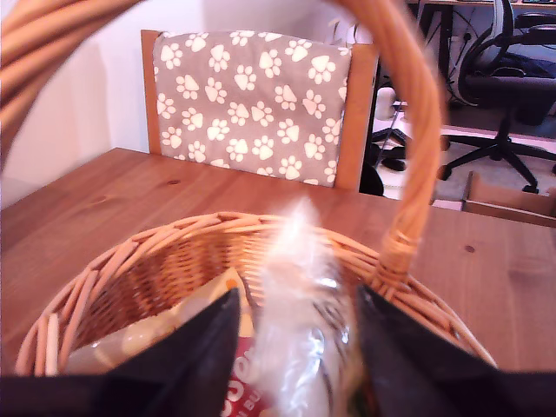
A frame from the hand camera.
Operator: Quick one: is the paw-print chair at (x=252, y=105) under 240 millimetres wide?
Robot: Yes
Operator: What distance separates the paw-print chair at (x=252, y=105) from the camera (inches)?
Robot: 20.5 inches
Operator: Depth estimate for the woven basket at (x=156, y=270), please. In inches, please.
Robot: 9.5 inches
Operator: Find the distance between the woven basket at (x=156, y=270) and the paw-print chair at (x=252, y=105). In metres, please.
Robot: 0.334 metres
